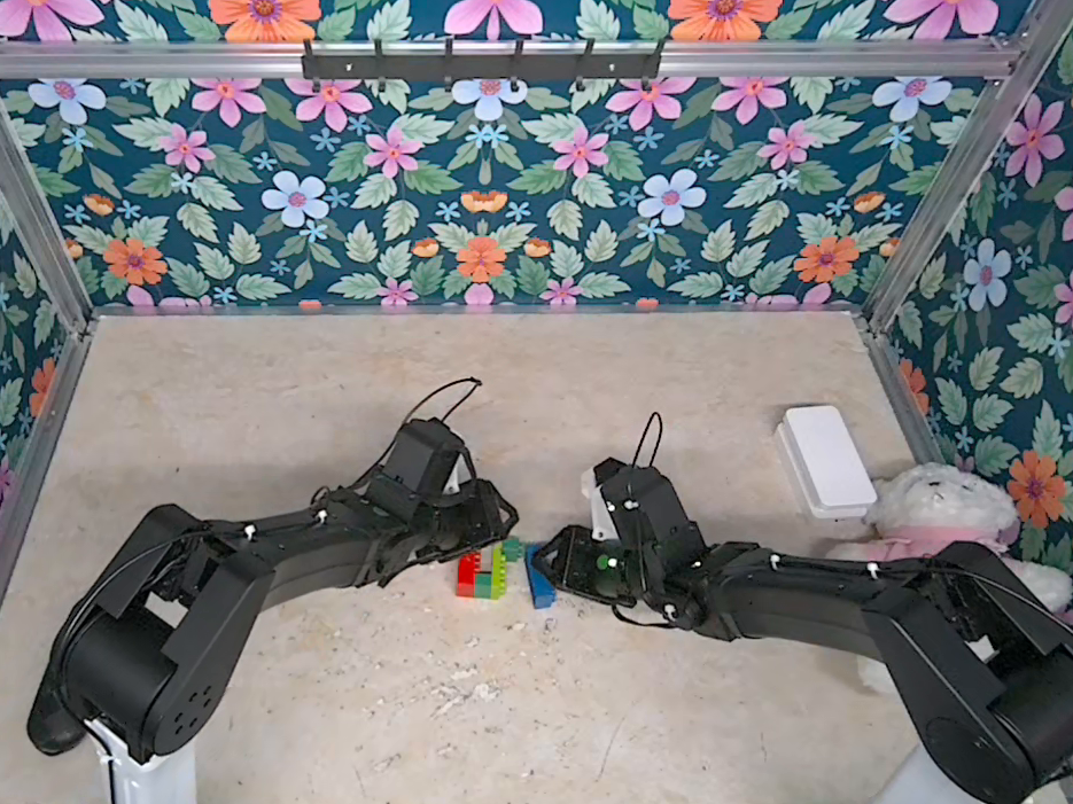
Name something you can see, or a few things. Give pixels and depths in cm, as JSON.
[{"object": "black hook rail", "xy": [315, 67], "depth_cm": 92.9}]
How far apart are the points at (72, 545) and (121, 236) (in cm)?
43.1
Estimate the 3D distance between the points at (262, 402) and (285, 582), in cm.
56.6
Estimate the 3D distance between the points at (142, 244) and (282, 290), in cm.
20.3
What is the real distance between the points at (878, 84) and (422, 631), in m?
0.829
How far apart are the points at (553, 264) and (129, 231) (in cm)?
59.2
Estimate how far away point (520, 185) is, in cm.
110.1
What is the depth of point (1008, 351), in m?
1.004
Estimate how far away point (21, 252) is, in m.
1.124
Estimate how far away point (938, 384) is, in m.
1.141
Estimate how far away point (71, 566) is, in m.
0.970
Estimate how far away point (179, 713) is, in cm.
49.6
